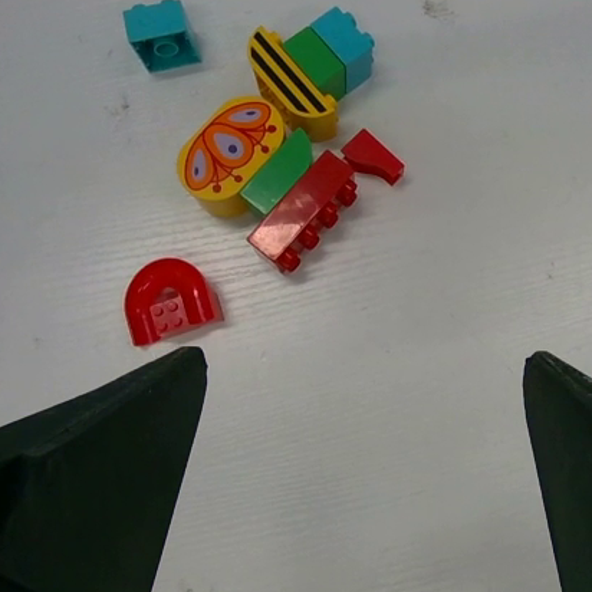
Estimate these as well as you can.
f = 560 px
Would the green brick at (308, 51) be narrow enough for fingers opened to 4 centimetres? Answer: Yes
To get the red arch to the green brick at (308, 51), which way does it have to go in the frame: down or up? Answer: up
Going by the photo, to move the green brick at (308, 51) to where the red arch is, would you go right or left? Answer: left
